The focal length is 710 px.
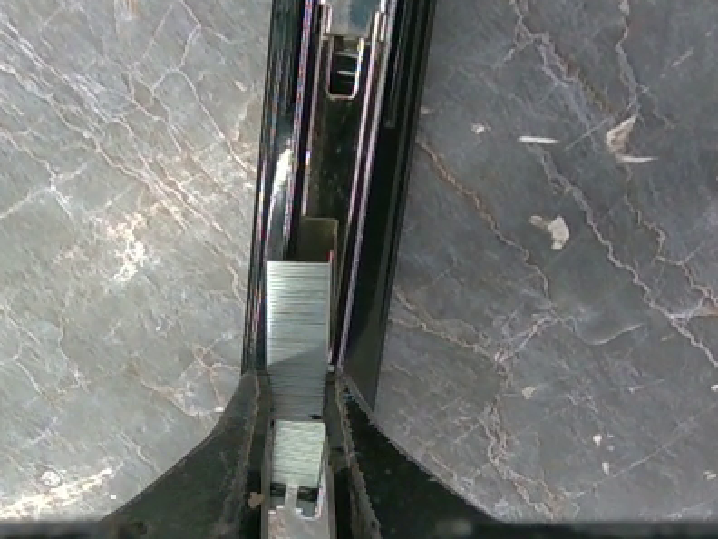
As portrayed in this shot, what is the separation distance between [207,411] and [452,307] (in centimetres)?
7.5

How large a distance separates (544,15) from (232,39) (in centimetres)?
6.5

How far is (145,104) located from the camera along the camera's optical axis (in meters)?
0.160

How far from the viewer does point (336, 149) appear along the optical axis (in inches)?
5.33

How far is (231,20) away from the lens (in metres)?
0.152

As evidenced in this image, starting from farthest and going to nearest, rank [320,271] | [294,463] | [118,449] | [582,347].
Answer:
[118,449], [582,347], [294,463], [320,271]

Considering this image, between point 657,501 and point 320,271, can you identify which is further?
point 657,501

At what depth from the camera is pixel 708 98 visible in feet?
0.515

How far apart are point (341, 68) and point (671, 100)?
75 mm

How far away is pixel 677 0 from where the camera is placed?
14.9cm

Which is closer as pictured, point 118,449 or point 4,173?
point 4,173

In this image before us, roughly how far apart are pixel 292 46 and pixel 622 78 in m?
0.073

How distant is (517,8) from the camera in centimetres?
15.0

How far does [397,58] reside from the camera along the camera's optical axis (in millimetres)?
128

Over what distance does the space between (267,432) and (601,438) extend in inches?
4.72

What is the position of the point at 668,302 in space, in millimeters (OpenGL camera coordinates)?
(76, -8, -179)

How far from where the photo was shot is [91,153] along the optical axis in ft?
0.543

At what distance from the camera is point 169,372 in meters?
0.192

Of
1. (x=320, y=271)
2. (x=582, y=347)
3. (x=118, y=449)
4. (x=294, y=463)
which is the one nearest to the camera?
(x=320, y=271)

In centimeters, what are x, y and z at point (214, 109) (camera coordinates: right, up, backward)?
(-3.3, 3.6, -16.0)

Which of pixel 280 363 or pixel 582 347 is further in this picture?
pixel 582 347

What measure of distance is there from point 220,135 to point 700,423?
147 millimetres

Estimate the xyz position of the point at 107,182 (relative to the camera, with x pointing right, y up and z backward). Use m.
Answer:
(-0.061, 0.021, -0.168)
